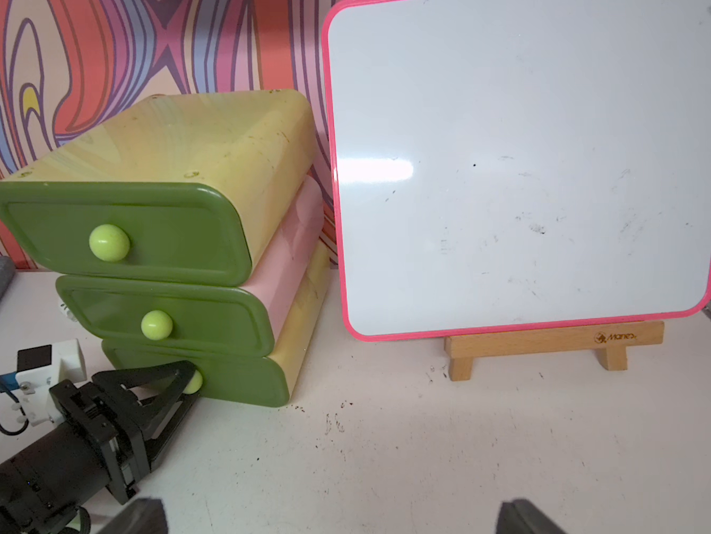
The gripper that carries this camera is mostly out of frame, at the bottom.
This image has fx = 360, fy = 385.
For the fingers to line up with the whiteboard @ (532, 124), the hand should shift seventeen centimetres right.
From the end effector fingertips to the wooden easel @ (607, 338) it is thirty-five centimetres.
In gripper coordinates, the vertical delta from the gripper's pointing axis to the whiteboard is nine centimetres up.
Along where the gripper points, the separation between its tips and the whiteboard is twenty-nine centimetres.
